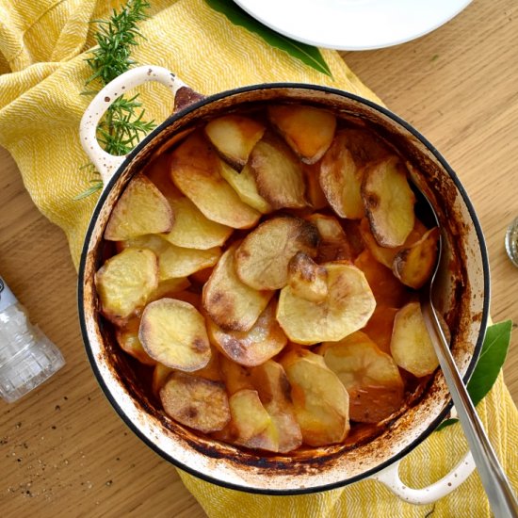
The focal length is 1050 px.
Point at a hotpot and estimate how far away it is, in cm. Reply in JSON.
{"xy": [304, 461], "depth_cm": 65.0}
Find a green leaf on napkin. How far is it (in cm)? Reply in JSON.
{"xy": [487, 364], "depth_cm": 69.1}
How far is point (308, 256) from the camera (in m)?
0.633
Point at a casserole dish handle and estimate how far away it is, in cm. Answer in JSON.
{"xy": [110, 97], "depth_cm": 61.0}
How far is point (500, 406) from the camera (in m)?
0.713
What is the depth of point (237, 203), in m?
0.632
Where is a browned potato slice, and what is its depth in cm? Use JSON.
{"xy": [208, 184], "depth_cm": 62.8}
